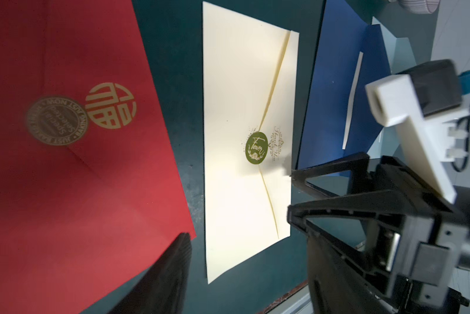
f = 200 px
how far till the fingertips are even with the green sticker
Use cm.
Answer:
about 10.6 cm
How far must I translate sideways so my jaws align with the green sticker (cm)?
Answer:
right 0.6 cm
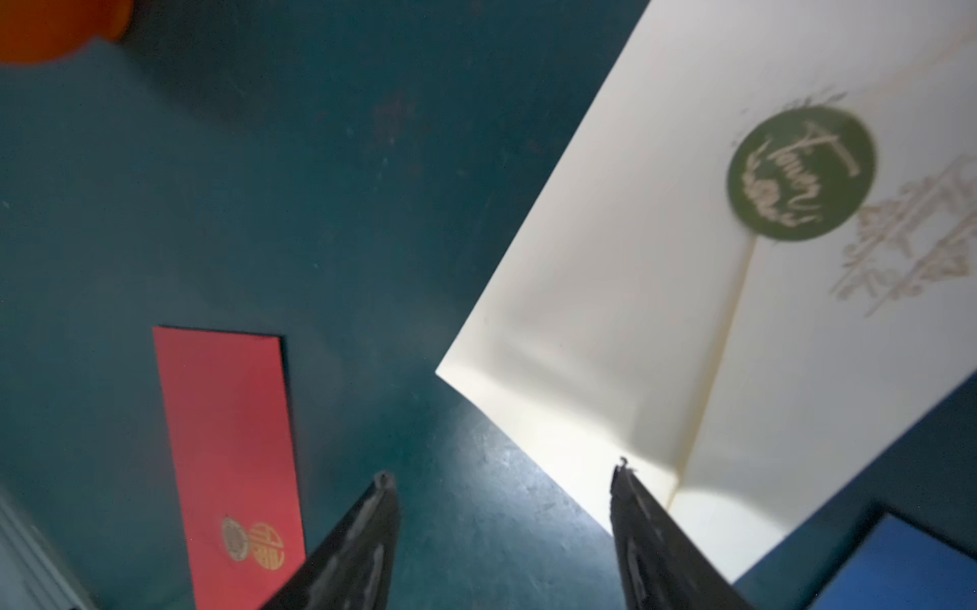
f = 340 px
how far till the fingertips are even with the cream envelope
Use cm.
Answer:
about 2.5 cm
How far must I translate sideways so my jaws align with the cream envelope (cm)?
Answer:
right 4.7 cm
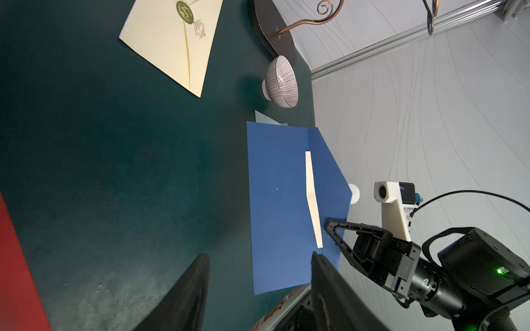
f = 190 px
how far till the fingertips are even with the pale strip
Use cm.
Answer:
about 16.7 cm
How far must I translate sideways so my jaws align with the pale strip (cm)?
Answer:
right 7.8 cm
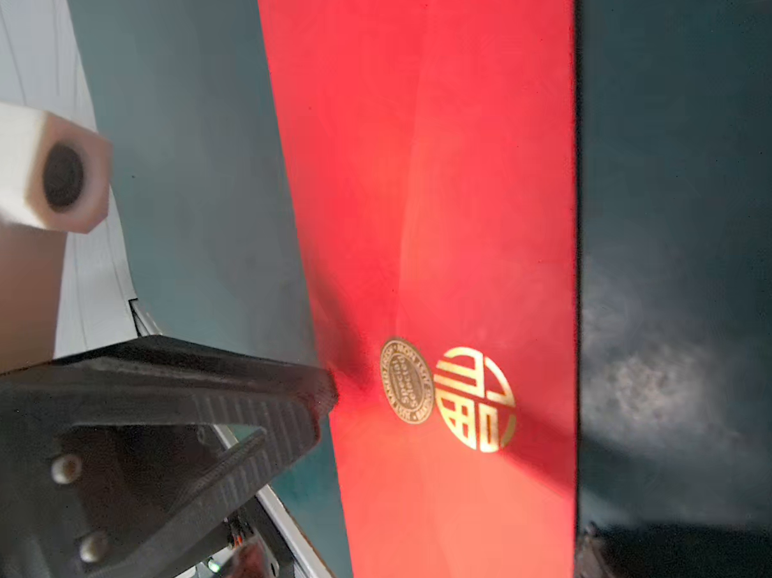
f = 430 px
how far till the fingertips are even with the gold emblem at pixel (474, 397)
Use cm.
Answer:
about 2.9 cm
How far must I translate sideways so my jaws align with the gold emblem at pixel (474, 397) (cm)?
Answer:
right 1.5 cm
